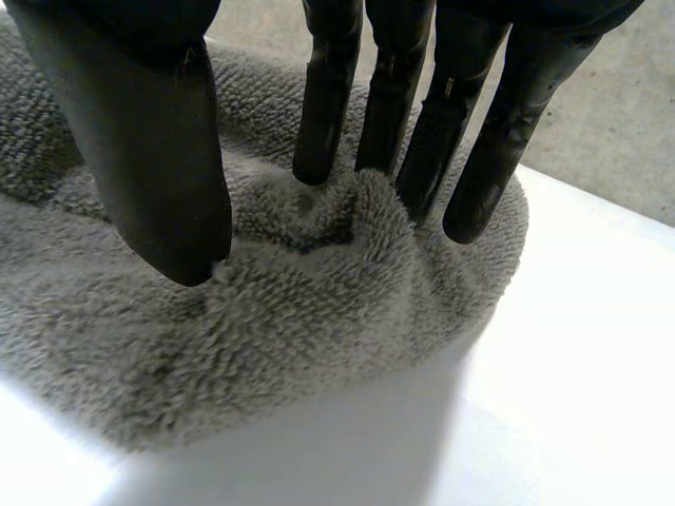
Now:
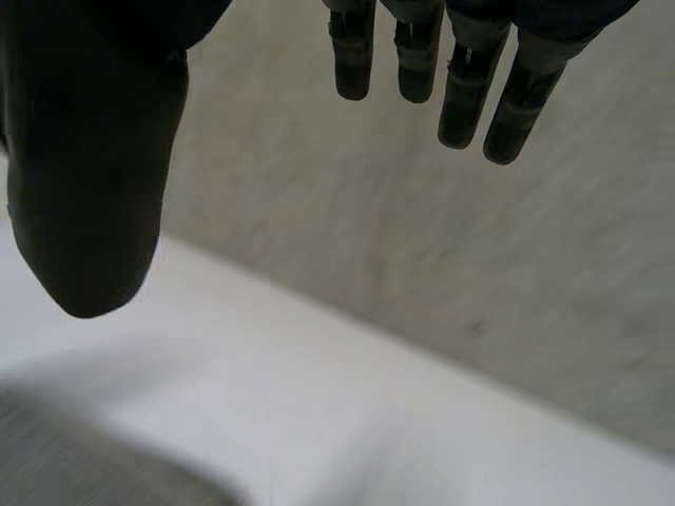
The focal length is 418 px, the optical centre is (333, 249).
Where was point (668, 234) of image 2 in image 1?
out of view
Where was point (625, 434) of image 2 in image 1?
out of view
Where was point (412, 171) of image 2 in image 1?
out of view
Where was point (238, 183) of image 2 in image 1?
out of view
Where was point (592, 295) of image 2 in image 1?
out of view
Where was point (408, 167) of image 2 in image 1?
out of view
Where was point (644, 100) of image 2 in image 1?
out of view
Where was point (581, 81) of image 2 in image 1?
out of view
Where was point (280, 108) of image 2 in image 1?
out of view
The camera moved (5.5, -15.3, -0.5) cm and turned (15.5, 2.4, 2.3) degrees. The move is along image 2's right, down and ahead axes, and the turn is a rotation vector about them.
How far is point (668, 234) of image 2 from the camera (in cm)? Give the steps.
Same point in image 1: out of view, so can't triangulate
Depth by eye ≈ 51.1 cm
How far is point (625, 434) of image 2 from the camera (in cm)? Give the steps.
Same point in image 1: out of view, so can't triangulate
Depth by eye ≈ 55.7 cm
